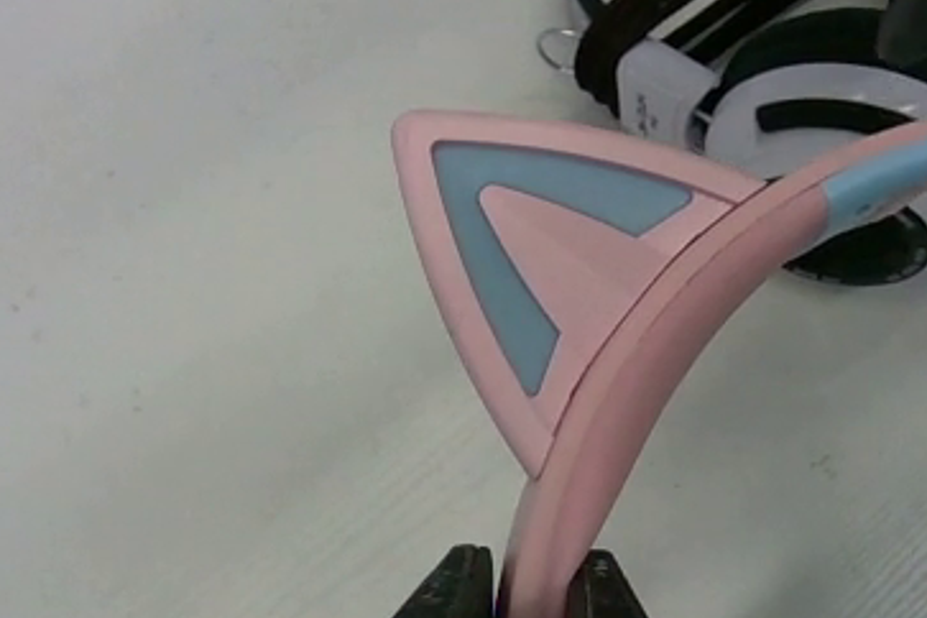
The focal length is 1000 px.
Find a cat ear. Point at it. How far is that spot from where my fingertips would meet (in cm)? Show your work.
Where the fingertips would meet: at (529, 570), depth ≈ 14.9 cm
Cat ear: at (547, 223), depth ≈ 13.5 cm
Ahead = object depth - fingertip depth = 13.5 - 14.9 = -1.4 cm
Right of the fingertips ≈ 0.3 cm
Down from the fingertips ≈ -4.8 cm
Straight-line distance = √(ahead² + right² + down²) = √((-1.4)² + 0.3² + (-4.8)²) = 5.0 cm
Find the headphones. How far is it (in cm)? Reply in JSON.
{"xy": [588, 254], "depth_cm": 13.5}
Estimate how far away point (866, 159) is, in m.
0.14
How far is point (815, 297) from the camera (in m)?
0.37
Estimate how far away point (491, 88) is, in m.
0.38
